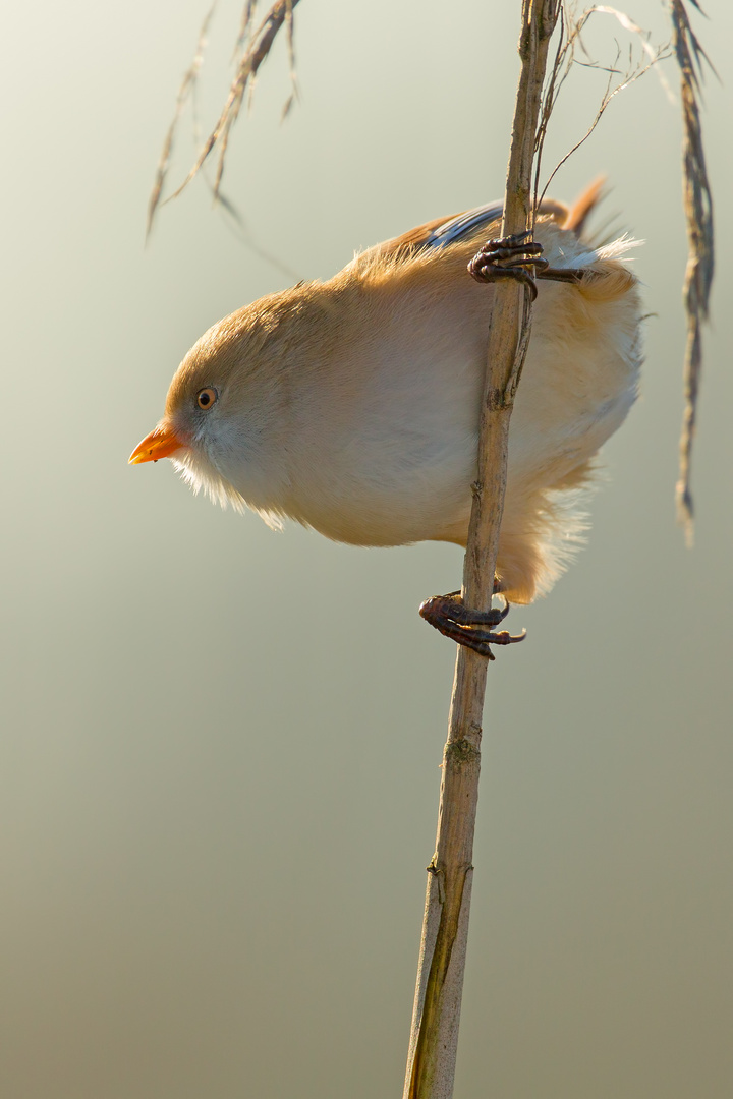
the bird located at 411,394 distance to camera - 7.5 inches.
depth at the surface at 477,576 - 7.4 inches.
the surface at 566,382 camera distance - 7.9 inches.
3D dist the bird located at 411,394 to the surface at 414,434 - 0.2 inches.
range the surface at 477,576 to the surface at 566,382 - 1.3 inches.
